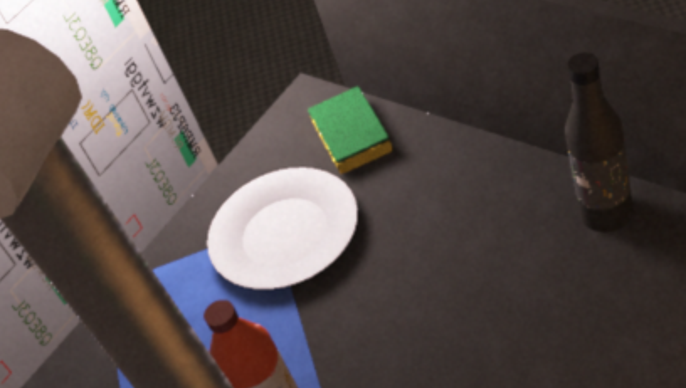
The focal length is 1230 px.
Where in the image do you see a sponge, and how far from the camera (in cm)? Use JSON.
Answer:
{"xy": [350, 130], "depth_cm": 154.0}

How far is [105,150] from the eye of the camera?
1872mm

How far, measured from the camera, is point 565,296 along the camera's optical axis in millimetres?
1317

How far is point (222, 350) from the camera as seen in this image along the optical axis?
1167mm

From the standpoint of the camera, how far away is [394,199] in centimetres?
147.8

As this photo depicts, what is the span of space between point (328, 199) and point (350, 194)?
0.097 ft

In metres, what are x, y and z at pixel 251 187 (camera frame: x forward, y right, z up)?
(1.531, -0.114, 0.008)

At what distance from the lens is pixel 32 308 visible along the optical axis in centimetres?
185.0

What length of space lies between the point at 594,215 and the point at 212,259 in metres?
0.452

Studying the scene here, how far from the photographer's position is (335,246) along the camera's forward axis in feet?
4.698

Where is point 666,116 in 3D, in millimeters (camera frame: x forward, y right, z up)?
(1414, 375, 90)

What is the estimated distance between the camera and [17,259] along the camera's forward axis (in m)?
1.798

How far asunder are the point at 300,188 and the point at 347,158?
0.069 metres

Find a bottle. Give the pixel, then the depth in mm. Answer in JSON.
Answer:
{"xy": [597, 150], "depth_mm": 1263}

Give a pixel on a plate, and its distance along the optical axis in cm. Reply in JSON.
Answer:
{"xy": [281, 227], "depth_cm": 148.7}

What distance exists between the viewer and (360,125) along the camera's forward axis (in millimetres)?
1541
